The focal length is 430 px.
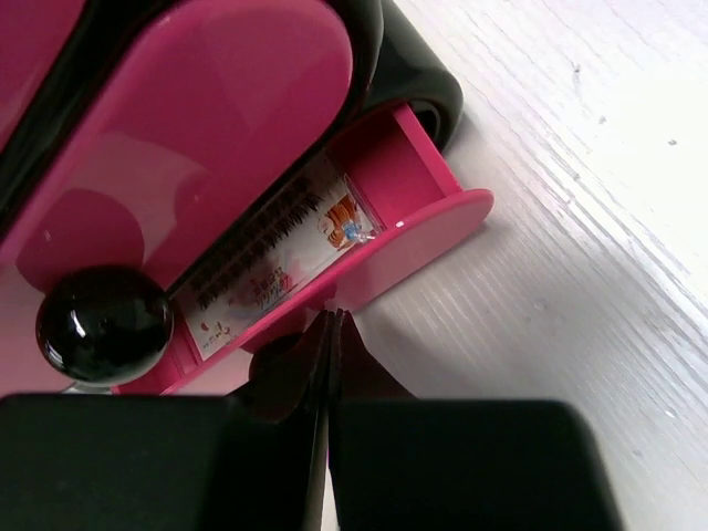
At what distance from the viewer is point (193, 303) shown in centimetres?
19.0

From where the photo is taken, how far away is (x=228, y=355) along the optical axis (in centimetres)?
13.6

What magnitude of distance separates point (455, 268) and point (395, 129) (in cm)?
5.4

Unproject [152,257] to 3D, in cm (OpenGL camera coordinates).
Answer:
(-5.4, 0.4, -11.5)

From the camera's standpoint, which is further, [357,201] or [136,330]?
[357,201]

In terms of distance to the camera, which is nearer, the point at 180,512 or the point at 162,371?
the point at 180,512

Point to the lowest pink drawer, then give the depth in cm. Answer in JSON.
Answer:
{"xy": [443, 221], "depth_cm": 12.1}

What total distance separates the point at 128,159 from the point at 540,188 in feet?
0.403

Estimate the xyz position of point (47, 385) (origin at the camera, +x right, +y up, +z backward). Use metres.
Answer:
(-0.106, -0.039, -0.148)

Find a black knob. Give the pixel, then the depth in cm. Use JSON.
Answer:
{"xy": [105, 324], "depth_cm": 10.2}

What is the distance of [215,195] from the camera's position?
106mm

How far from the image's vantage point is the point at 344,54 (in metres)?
0.087

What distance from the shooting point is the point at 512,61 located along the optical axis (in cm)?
14.9

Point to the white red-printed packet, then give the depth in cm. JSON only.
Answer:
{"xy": [277, 250], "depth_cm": 16.9}

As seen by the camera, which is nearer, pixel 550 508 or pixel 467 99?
pixel 550 508

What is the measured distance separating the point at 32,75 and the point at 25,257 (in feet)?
0.153

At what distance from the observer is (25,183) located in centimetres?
7.6

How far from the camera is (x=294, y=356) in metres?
0.099

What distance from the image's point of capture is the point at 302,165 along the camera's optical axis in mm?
127

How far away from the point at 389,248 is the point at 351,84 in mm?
44
